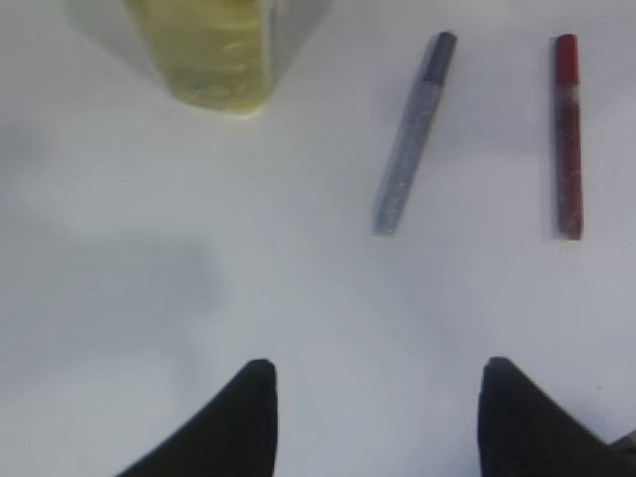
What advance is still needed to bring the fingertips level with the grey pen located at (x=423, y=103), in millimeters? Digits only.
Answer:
256
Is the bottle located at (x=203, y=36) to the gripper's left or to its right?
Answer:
left
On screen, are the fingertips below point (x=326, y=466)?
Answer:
no
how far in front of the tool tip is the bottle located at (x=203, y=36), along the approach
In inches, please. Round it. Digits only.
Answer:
6
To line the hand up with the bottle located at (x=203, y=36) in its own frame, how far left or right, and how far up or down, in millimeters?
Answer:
left: 76; up: 70
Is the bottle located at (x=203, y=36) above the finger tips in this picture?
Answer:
yes
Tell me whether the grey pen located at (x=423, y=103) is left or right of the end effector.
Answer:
right
